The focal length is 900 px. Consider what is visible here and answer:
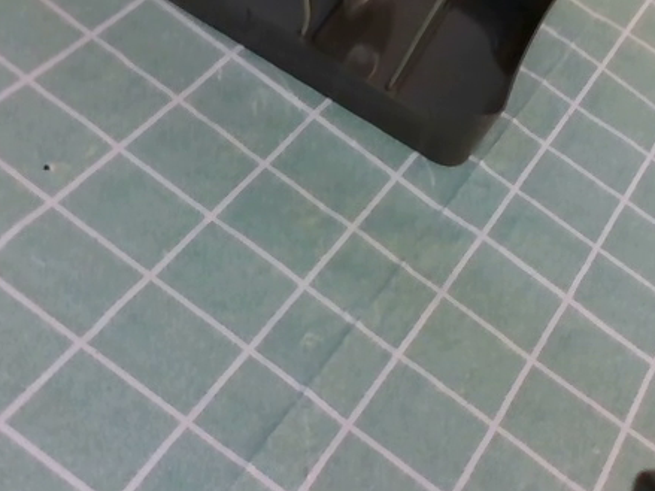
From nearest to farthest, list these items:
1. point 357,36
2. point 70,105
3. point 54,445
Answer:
point 54,445 < point 70,105 < point 357,36

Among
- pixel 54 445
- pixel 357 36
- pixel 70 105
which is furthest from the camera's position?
pixel 357 36

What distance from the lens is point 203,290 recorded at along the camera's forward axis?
0.349 m

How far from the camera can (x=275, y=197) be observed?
0.385 m

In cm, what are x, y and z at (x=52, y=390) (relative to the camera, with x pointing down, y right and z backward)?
(5.0, -9.4, -30.9)

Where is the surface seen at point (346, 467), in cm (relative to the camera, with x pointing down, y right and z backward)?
(8.1, 0.7, -32.4)

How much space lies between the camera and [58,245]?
1.118ft

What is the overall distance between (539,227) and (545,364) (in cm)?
7.4

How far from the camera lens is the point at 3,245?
1.096ft

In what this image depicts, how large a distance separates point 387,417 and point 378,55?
7.74 inches

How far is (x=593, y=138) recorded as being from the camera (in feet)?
1.545

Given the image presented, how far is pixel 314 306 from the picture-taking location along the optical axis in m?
0.359

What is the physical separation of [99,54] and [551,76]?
0.771ft

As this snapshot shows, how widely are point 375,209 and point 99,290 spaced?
127mm

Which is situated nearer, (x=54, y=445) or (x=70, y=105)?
(x=54, y=445)

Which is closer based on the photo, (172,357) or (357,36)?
(172,357)

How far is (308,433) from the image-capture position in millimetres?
327

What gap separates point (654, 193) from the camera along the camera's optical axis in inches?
18.17

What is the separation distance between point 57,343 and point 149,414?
0.041m

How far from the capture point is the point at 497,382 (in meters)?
0.366

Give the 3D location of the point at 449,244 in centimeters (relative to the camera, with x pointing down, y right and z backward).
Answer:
(-0.1, 5.4, -39.9)

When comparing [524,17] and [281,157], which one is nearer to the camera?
[281,157]

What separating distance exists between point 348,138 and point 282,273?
8.5 cm
